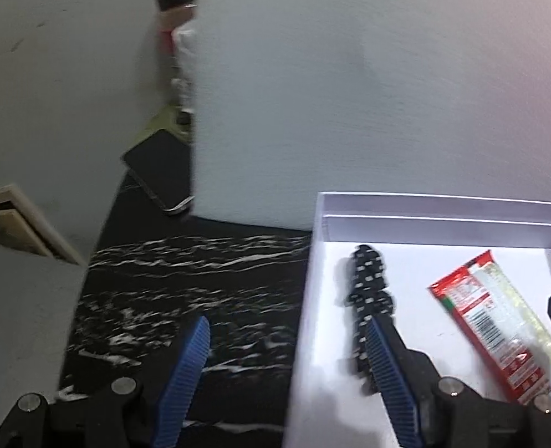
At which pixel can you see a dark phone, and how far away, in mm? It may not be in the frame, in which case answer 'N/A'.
column 159, row 173, 354 mm

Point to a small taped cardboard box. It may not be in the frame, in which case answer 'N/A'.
N/A

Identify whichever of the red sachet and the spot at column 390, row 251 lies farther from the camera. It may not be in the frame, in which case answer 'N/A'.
the spot at column 390, row 251

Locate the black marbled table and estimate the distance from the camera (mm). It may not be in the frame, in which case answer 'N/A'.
column 203, row 278, 274 mm

